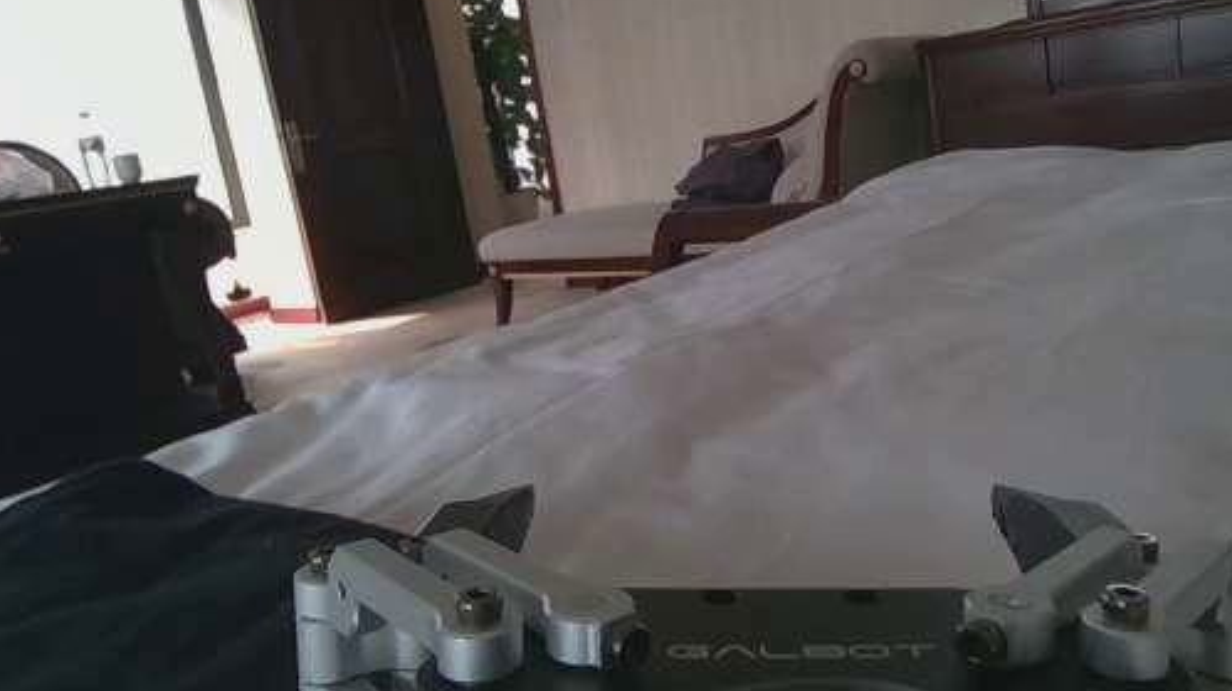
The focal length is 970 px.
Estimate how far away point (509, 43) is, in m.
5.247
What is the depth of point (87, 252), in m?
2.886
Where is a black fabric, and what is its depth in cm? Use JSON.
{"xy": [739, 171], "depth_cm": 347.1}
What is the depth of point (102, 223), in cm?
284.5
